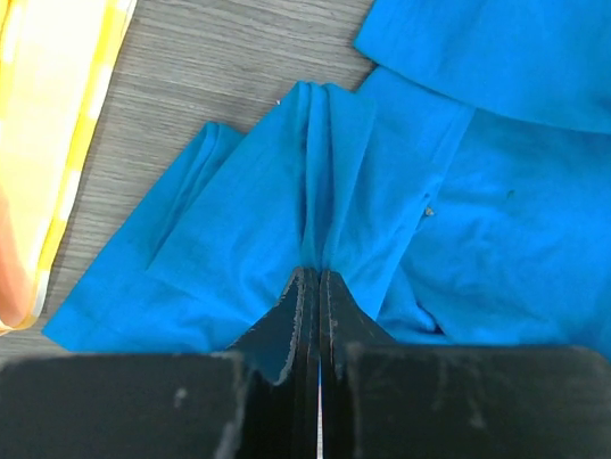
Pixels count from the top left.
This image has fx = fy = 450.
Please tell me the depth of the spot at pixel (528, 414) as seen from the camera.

31 mm, roughly.

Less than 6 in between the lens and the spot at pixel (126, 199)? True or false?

false

